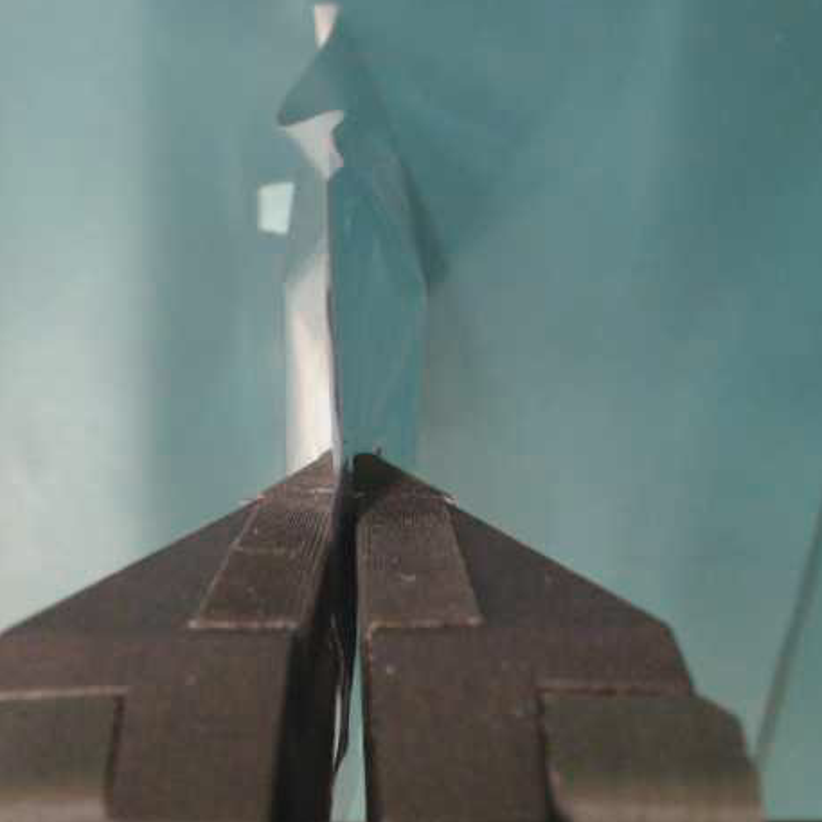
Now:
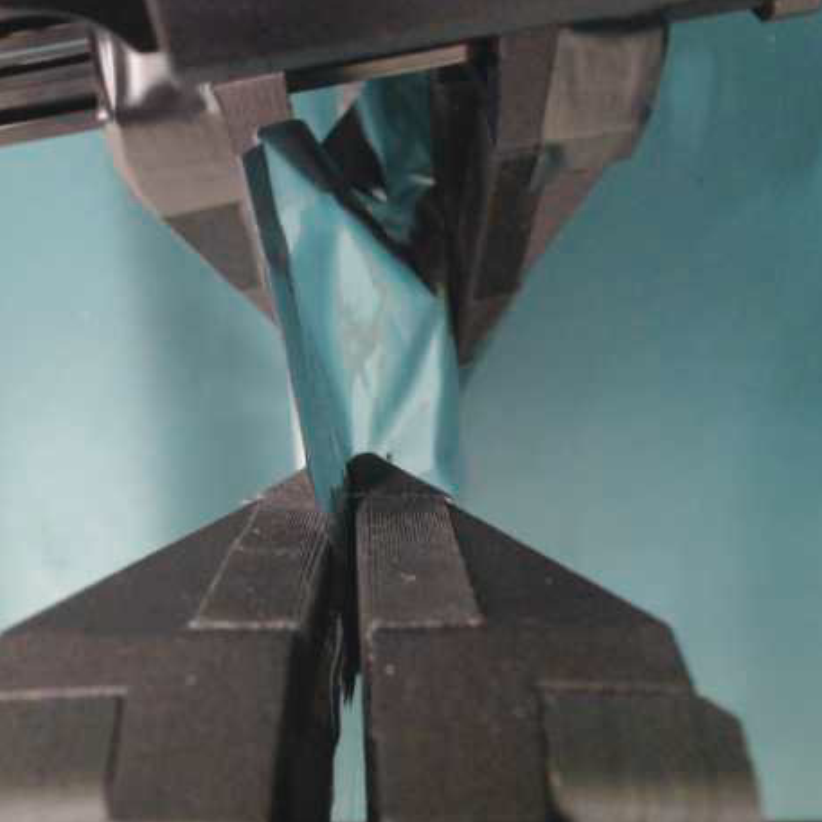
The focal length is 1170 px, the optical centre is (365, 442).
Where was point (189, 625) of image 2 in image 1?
on the gripper
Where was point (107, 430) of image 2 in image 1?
[97, 340]
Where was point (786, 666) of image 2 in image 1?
[712, 626]
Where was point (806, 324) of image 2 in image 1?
[772, 310]
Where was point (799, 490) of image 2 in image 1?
[745, 464]
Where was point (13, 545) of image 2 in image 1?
out of view
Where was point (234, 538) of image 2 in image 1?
on the gripper
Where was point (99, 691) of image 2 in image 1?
on the gripper
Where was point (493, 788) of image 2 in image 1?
on the gripper
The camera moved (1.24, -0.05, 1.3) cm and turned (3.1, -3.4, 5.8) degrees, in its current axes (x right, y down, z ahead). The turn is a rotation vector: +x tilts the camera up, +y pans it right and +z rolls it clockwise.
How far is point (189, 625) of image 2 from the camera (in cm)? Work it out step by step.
Match in image 1: it moves with the camera, so can't triangulate
Depth: about 9.2 cm
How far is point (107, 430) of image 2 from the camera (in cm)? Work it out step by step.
Match in image 1: (97, 340)
Lens distortion: small
Without the rotation = (97, 340) rotated by (-3.1, 3.4, -5.8) degrees = (164, 428)
Parallax in x = 164 - 107 = 57 px
Pixels from centre = 164 - 365 = -201 px
Depth = (focal length * move right - pixels from centre * move ahead) / parallax = (1170 * 1.24 - (-201) * 1.3) / 57 = (1450.8 - (-261.3)) / 57 = 1712.1 / 57 = 30.0 cm
